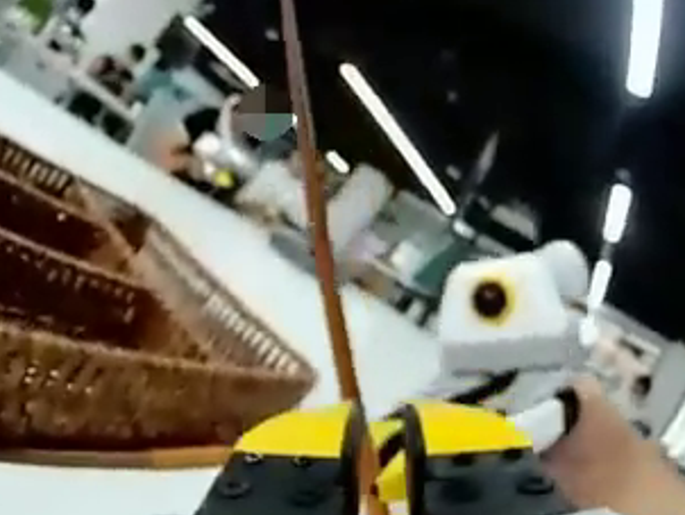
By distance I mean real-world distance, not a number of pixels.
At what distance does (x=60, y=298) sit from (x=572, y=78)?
132.52 inches

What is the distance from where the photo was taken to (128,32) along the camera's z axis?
3368 mm

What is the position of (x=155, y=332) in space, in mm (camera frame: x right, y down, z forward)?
(-109, 46, 263)

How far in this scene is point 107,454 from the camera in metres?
0.172

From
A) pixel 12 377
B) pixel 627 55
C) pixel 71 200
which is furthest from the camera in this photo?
pixel 627 55

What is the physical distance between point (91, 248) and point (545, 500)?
323 mm

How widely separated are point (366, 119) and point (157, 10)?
2.248m

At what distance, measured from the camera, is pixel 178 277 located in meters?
0.396

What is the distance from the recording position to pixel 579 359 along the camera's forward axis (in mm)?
242

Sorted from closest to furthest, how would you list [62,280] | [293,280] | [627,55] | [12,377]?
[12,377]
[62,280]
[293,280]
[627,55]

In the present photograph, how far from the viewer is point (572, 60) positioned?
268.7 centimetres

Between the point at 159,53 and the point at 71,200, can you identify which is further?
the point at 159,53

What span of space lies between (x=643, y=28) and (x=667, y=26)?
154 millimetres

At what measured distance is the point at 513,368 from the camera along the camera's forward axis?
0.795 ft

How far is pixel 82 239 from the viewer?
0.302m

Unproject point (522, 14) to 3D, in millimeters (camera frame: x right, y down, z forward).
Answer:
(1127, -1491, 2562)

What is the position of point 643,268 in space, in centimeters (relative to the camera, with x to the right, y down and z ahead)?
(309.5, 19.8, 427.8)

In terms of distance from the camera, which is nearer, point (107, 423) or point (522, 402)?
point (107, 423)

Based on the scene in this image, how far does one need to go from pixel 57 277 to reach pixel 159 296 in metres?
0.068

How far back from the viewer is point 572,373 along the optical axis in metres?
0.229

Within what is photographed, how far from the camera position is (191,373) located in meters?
0.204

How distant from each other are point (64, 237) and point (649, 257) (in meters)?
5.010

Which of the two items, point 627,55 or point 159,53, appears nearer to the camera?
point 627,55
